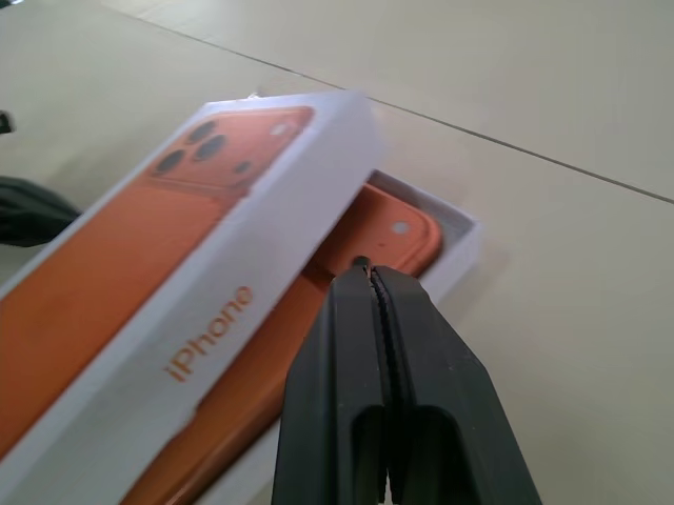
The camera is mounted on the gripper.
> Relative to the camera, is the point at (659, 229) farther off than the point at (179, 295)?
Yes
> Estimate depth: the white box @ (456, 247). Tell me briefly.
The white box @ (456, 247) sits about 14.9 centimeters away.
> Work out how far the orange phone @ (392, 235) is from the point at (244, 444). Tell me briefly.
Looks like 8.2 centimeters.
> What distance separates the point at (659, 229) from the point at (170, 412)? Tell me briefly.
Close to 17.6 centimeters.
> Seen from the camera, which is farther off, the orange phone @ (392, 235) or the point at (170, 412)? Tell me briefly.
I'd go with the orange phone @ (392, 235).
> Report the depth value at the point at (248, 170). Tell me briefly.
Roughly 13.7 centimeters from the viewpoint.
> quick q: the point at (244, 444) under 5 centimeters from the cam?
No
